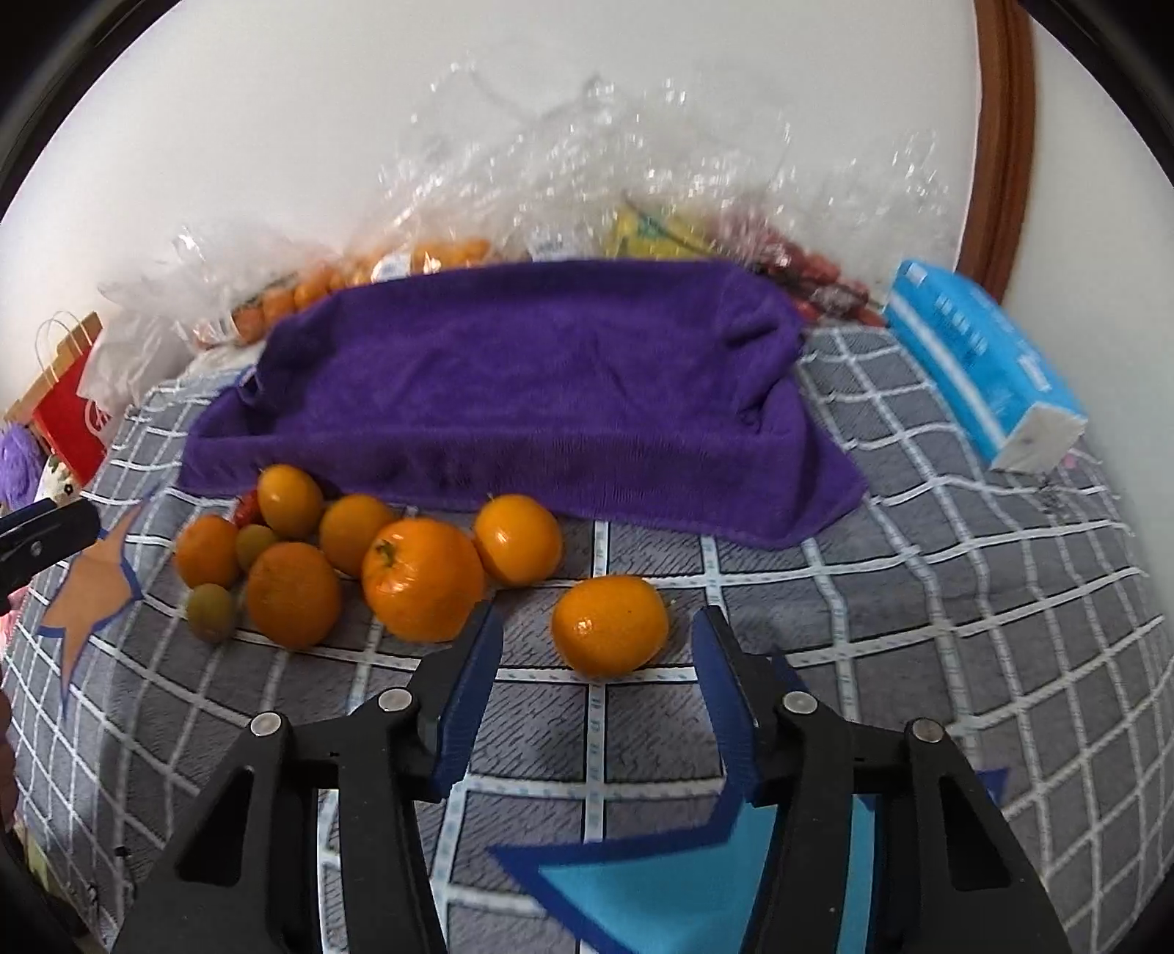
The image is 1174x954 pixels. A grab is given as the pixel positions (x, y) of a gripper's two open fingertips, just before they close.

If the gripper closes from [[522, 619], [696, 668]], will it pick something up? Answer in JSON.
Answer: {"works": true}

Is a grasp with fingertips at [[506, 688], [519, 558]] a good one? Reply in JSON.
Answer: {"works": false, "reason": "misses"}

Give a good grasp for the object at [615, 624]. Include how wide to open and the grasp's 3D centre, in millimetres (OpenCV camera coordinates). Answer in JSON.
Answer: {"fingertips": [[522, 642], [699, 631]], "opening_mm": 59, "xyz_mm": [5, 45, 143]}

